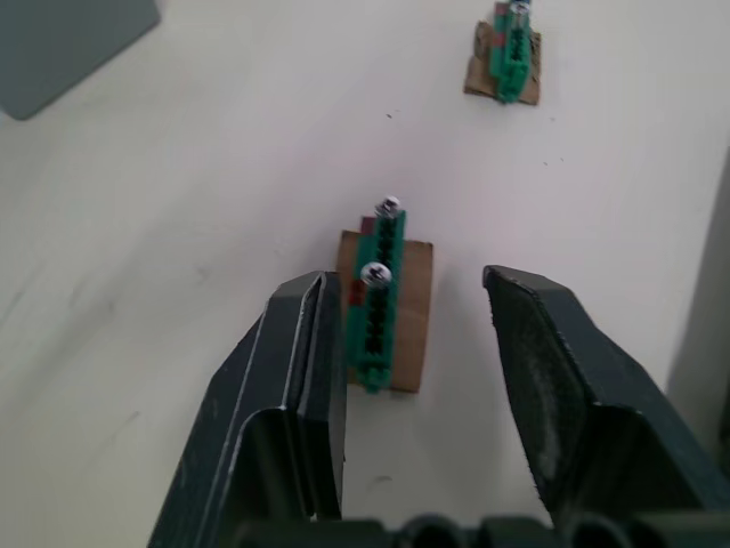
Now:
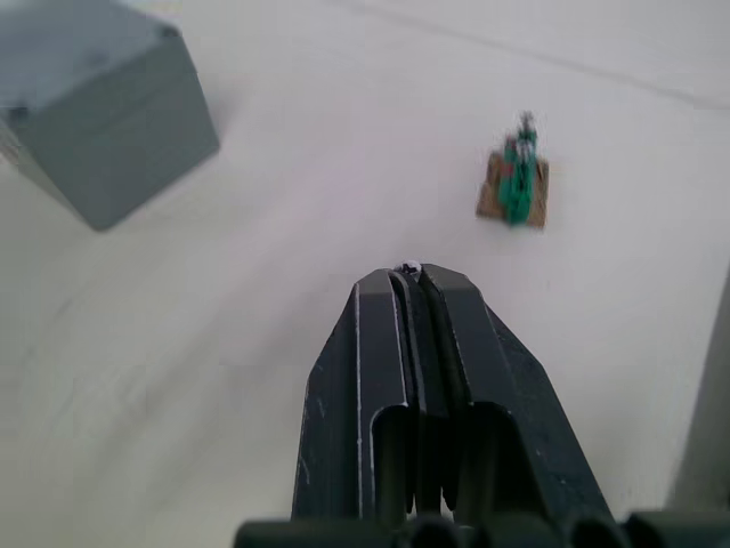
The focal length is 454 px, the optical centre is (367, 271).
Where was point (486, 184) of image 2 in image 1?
[474, 58]
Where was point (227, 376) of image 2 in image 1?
[191, 274]
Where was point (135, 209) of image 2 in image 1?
[63, 95]
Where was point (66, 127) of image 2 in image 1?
out of view
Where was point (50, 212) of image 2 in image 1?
out of view
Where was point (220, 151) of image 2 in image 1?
[162, 26]
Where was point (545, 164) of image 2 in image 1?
[538, 35]
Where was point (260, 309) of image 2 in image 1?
[224, 201]
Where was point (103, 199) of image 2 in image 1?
[18, 78]
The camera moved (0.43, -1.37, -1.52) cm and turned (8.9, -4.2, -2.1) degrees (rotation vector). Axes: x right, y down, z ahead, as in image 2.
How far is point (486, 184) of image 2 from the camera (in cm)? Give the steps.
Match in image 1: (474, 58)
Lens distortion: small
With the camera's turn undone = (474, 58) rotated by (-8.9, 4.2, 2.1) degrees = (509, 140)
Disparity in y = 140 − 184 = -44 px
Pixels from centre = 140 − 271 = -131 px
Depth = (focal length × move down − pixels from centre × move ahead) ÷ disparity = (454 × (-1.37) − (-131) × (-1.52)) ÷ (-44) = (-621.98 − 199.12) ÷ (-44) = -821.1 ÷ (-44) = 18.7 cm
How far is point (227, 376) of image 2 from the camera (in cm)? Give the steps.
Match in image 1: (191, 274)
Lens distortion: small
With the camera's turn undone = (191, 274) rotated by (-8.9, 4.2, 2.1) degrees = (225, 338)
Disparity in y = 338 − 376 = -38 px
Pixels from centre = 338 − 271 = 67 px
Depth = (focal length × move down − pixels from centre × move ahead) ÷ disparity = (454 × (-1.37) − 67 × (-1.52)) ÷ (-38) = (-621.98 − (-101.84)) ÷ (-38) = -520.14 ÷ (-38) = 13.7 cm
